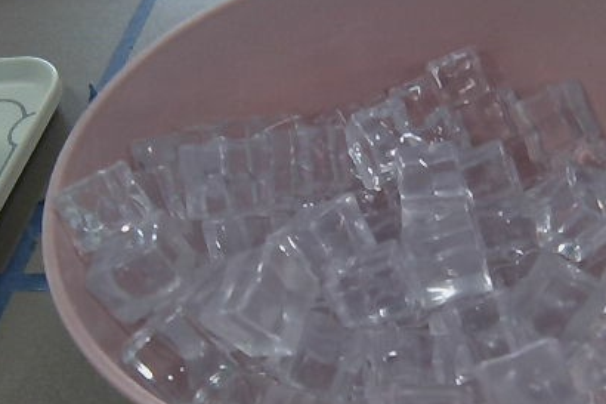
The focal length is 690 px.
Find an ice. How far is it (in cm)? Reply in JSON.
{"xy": [101, 204], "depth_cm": 19.9}
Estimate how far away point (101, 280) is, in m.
0.190
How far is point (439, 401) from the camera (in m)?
0.169
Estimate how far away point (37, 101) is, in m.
0.386
